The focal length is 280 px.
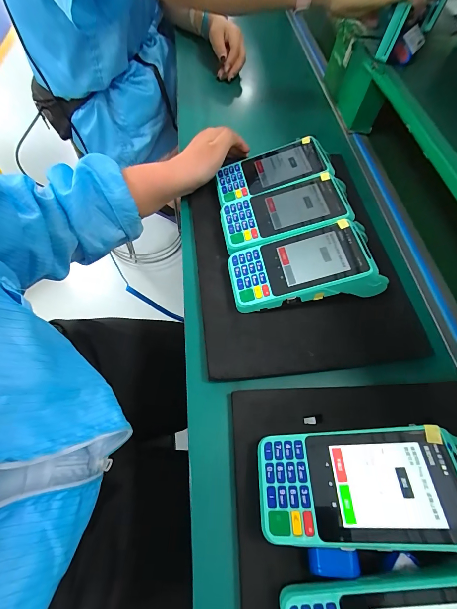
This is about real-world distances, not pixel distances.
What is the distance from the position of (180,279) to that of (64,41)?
892 millimetres

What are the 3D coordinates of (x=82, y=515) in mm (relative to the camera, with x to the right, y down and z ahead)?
(-102, 147, 198)

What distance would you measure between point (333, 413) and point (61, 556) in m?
0.23

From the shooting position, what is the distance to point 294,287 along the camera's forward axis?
11.61 inches

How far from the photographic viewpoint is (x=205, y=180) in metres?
0.38

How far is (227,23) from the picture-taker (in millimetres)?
480

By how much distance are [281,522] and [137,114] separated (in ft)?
2.62

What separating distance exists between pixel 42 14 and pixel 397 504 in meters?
0.83

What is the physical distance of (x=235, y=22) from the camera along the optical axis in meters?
0.47

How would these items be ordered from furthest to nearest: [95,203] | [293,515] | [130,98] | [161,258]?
[161,258]
[130,98]
[95,203]
[293,515]

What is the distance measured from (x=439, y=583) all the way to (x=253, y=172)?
0.43 meters

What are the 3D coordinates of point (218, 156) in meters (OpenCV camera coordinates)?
(-0.013, -0.184, 0.353)

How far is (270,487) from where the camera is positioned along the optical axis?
0.725 ft

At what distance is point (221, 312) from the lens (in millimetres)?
321

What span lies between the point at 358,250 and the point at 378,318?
3.27 inches

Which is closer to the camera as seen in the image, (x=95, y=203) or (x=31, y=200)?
(x=31, y=200)

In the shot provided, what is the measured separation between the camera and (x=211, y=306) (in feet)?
1.06

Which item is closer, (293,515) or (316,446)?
(293,515)

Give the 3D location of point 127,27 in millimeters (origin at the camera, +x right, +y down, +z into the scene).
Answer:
(-197, -541, 554)

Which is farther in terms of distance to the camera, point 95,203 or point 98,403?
point 95,203

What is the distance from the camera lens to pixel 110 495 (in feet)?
1.10

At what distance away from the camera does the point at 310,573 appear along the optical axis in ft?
0.69

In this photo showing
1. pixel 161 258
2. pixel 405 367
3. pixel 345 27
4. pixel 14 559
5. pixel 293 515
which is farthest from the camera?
pixel 161 258
